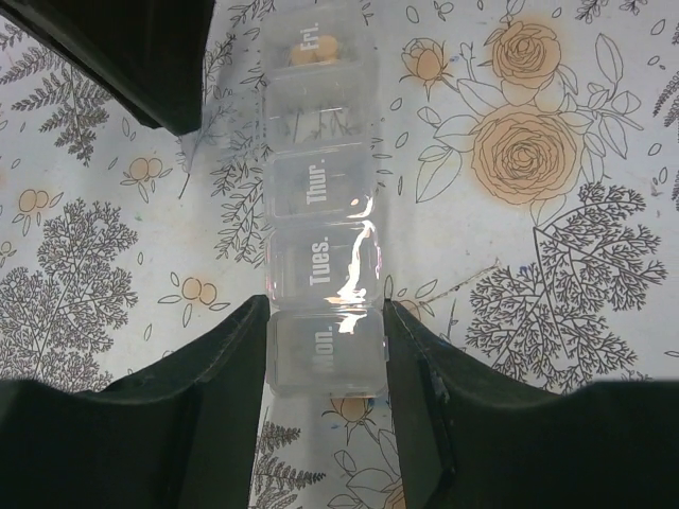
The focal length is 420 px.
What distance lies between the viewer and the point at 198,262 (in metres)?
0.18

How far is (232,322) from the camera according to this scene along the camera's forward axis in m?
0.11

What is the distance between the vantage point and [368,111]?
0.17 meters

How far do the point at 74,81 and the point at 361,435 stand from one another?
0.21m

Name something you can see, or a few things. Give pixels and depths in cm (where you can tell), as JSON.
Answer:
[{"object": "clear pill-box strip", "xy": [320, 202]}, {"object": "tan pill", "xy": [315, 48], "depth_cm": 16.8}]

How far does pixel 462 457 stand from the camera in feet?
0.20

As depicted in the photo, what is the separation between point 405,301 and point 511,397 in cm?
9.9

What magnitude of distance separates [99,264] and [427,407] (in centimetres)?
16.5

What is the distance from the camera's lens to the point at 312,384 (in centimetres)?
15.0

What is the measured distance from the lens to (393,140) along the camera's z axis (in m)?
0.17

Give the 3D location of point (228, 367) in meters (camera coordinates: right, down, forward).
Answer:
(-0.022, 0.023, 0.089)

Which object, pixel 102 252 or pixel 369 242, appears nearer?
pixel 369 242

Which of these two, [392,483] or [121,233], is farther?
[121,233]

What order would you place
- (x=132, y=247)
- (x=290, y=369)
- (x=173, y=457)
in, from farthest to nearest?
1. (x=132, y=247)
2. (x=290, y=369)
3. (x=173, y=457)

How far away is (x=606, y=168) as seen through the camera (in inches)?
6.11

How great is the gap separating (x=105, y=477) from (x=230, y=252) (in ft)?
0.44

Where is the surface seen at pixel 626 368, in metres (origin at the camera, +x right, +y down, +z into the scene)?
(0.107, 0.040, 0.148)

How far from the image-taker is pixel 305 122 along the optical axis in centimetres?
16.9
